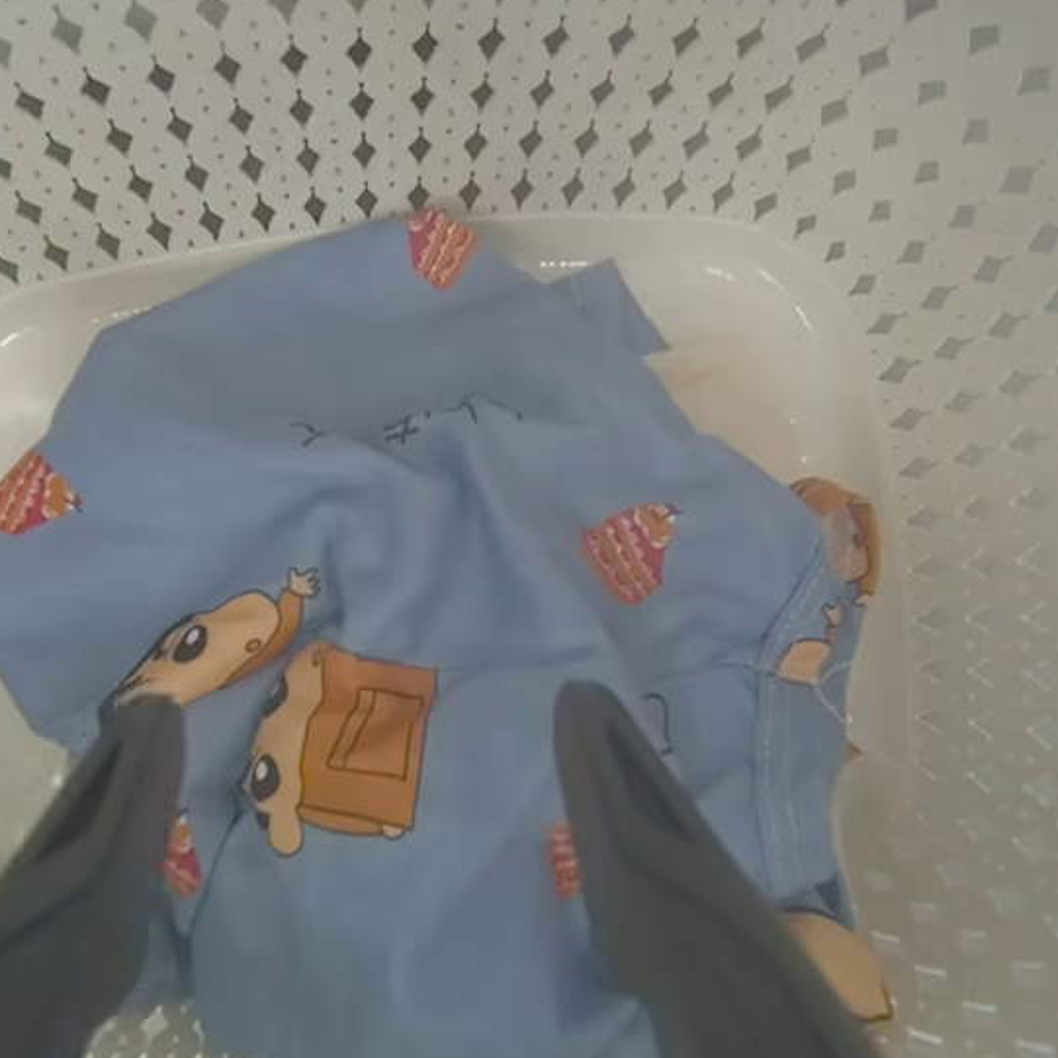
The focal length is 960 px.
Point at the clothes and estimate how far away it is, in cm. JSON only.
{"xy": [399, 509], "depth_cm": 18.8}
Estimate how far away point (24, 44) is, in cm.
15.6
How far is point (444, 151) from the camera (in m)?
0.204
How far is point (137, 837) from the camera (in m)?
0.086
